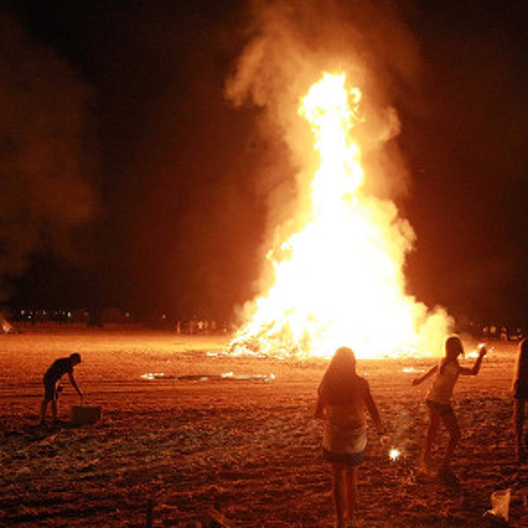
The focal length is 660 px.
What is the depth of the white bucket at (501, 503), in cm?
603.5
